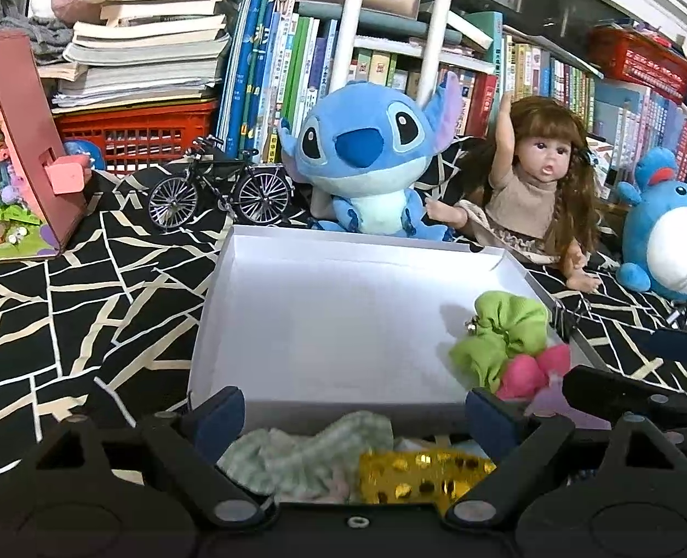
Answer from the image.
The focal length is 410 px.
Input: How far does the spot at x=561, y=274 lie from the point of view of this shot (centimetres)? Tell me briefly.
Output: The depth is 50.4 cm.
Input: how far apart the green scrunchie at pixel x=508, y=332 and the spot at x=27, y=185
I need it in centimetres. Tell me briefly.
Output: I get 46.2 cm.
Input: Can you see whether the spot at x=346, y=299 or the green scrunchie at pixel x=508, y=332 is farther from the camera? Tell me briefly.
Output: The spot at x=346, y=299, by depth.
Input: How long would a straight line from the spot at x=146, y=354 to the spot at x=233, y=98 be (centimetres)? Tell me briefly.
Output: I get 33.9 cm.
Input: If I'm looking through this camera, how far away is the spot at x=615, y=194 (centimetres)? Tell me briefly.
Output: About 56.4 cm from the camera.
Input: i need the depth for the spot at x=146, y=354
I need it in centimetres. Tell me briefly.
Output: Close to 26.4 cm.
